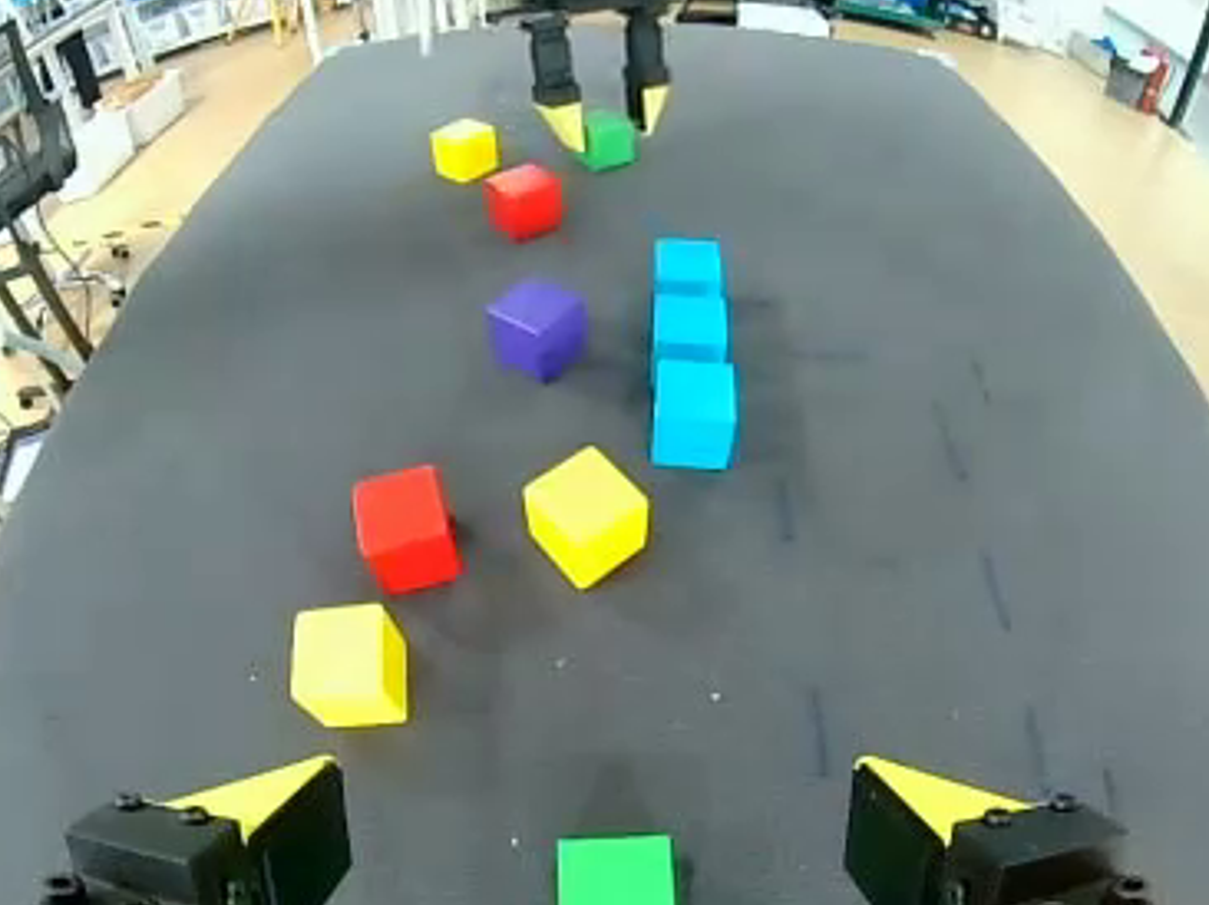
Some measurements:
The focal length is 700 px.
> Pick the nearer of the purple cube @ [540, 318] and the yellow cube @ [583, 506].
the yellow cube
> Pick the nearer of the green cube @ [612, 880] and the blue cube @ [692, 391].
the green cube
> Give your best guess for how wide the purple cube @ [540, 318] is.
0.044 metres
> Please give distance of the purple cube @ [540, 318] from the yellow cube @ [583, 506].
0.098 metres
